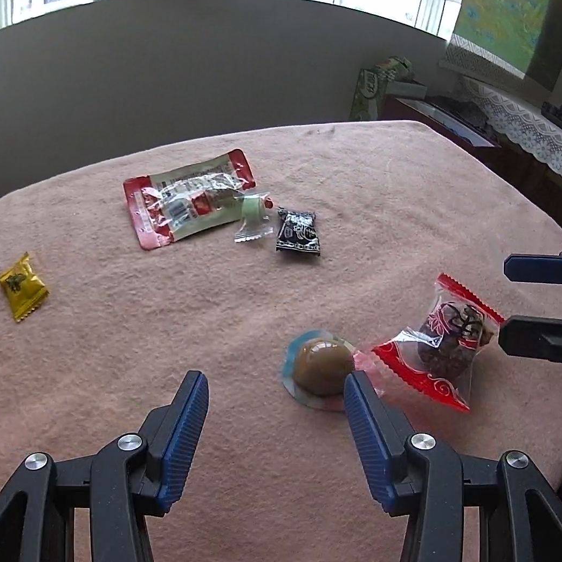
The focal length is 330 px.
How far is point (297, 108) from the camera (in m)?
0.818
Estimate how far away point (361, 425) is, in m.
0.093
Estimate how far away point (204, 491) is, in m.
0.114
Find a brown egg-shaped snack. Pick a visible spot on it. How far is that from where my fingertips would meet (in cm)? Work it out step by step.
Where the fingertips would meet: pixel (275, 379), depth ≈ 13.1 cm
Brown egg-shaped snack: pixel (323, 363), depth ≈ 14.4 cm
Forward = object depth - fingertip depth = 14.4 - 13.1 = 1.3 cm
Right of the fingertips ≈ 2.1 cm
Down from the fingertips ≈ -0.3 cm
Straight-line distance = sqrt(forward^2 + right^2 + down^2) = sqrt(1.3^2 + 2.1^2 + (-0.3)^2) = 2.5 cm
